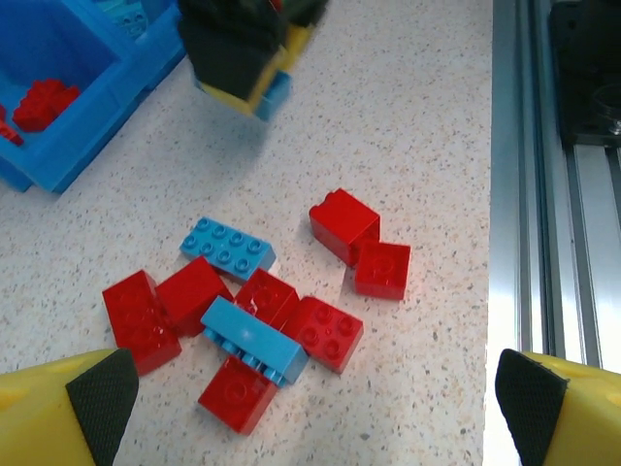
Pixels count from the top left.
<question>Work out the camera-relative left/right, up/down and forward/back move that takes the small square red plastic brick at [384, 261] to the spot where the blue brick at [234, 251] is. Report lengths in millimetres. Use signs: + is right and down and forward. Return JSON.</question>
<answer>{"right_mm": -102, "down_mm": -5, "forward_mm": 25}</answer>
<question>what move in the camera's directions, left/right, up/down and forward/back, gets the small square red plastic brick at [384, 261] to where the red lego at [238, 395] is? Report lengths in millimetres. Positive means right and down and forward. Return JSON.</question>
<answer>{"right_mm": -89, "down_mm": 73, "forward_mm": -32}</answer>
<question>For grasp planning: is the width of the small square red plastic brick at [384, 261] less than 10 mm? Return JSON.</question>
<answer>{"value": false}</answer>
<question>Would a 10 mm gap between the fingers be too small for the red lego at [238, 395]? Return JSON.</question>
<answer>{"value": true}</answer>
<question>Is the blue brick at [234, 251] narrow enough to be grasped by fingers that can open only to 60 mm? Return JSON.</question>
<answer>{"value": true}</answer>
